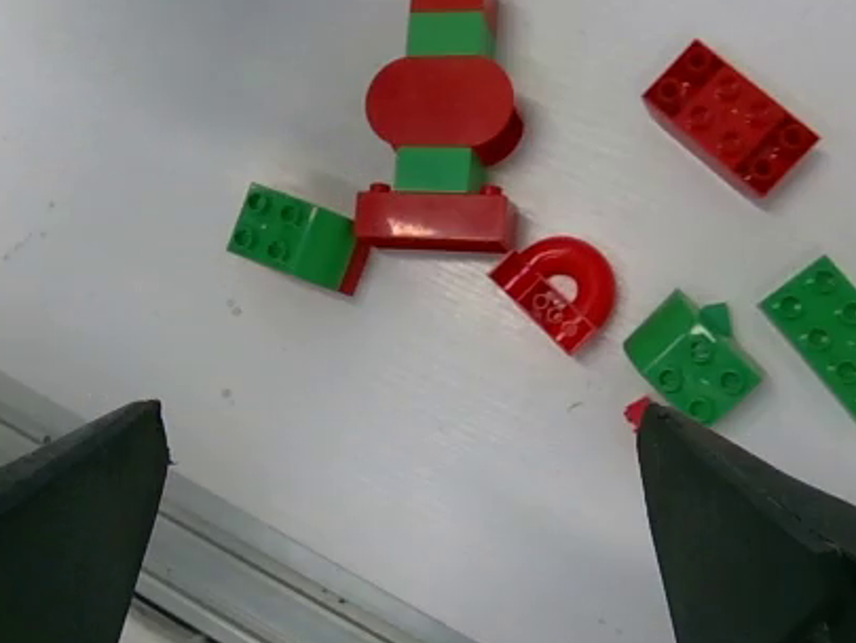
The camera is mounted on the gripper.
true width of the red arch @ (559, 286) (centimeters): 4.5
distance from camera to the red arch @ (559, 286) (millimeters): 352
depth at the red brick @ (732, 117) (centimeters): 32.4
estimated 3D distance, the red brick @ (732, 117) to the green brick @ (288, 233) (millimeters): 184
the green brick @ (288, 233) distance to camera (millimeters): 347
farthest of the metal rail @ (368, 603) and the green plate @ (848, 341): metal rail
